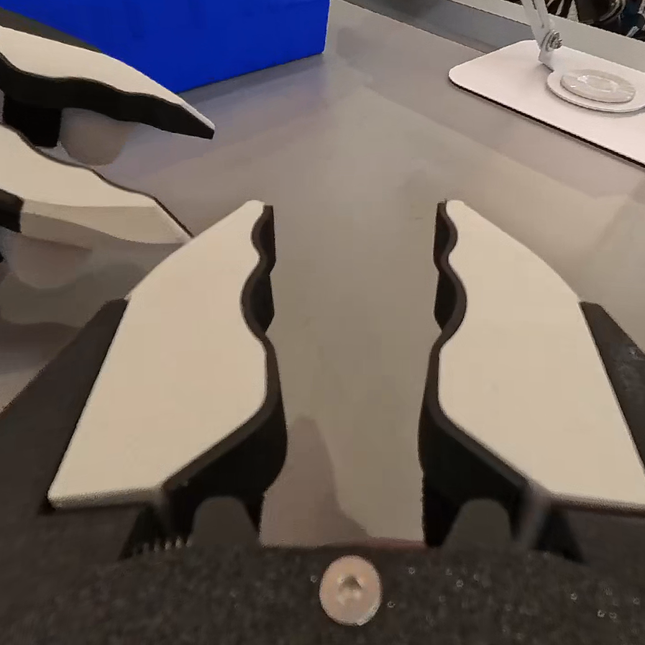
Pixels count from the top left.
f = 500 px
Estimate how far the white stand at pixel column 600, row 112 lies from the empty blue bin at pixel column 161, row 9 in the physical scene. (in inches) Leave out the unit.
14
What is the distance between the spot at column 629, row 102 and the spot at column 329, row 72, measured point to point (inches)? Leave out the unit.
10
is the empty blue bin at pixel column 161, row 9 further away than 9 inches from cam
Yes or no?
yes
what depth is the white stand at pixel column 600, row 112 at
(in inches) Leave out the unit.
15
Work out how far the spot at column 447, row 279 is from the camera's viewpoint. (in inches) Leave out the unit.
4
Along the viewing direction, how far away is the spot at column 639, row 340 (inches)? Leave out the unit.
9
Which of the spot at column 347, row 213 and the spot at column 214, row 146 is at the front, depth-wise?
spot at column 347, row 213
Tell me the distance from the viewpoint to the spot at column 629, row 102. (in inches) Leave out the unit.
15
